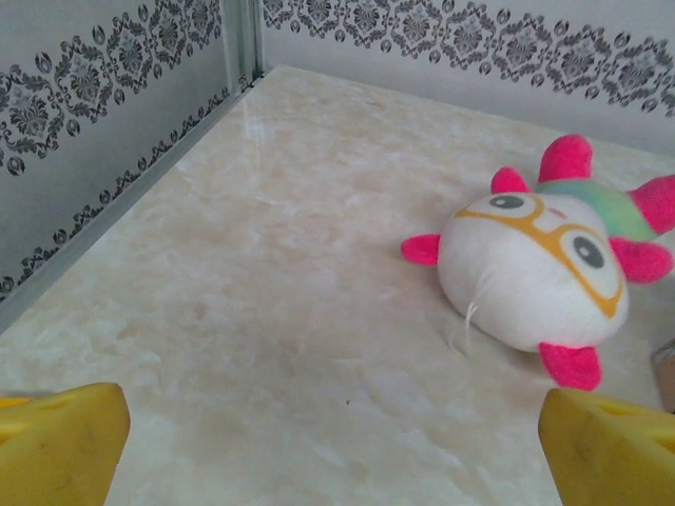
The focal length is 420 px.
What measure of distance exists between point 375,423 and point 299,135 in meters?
0.304

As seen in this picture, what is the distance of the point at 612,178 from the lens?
1.401ft

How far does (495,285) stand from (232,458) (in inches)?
7.08

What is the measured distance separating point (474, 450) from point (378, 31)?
0.460 m

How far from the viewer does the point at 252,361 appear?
26.9 cm

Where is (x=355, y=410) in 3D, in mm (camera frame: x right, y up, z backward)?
(15, -94, -252)

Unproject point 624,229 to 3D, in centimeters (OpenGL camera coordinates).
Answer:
(20.9, 1.9, -29.1)

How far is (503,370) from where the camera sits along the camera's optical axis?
276mm

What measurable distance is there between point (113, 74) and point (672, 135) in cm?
58.9

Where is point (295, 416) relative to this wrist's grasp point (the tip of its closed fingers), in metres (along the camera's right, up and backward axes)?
(-0.022, -0.062, -0.154)

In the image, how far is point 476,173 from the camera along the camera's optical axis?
417mm

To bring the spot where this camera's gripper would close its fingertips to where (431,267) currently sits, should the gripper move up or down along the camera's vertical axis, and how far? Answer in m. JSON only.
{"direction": "up", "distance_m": 0.026}

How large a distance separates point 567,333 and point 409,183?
0.207m

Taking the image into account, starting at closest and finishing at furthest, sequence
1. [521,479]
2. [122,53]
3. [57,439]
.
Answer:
[57,439]
[521,479]
[122,53]

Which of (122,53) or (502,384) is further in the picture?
(122,53)

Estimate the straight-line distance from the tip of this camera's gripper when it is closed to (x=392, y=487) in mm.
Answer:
165

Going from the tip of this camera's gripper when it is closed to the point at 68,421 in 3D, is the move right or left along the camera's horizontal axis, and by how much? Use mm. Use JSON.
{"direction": "left", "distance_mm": 49}

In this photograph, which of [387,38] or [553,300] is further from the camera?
[387,38]

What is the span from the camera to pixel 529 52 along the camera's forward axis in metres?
0.454

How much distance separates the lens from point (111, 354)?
0.265 meters

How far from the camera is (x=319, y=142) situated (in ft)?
1.421

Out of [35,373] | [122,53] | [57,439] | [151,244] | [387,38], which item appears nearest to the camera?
[57,439]

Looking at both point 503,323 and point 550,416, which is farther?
point 503,323

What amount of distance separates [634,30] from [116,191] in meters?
0.548

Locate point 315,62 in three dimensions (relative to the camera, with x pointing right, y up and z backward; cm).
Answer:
(-1.9, 25.5, -54.4)

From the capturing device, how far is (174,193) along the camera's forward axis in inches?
14.47

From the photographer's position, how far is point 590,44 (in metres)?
0.431
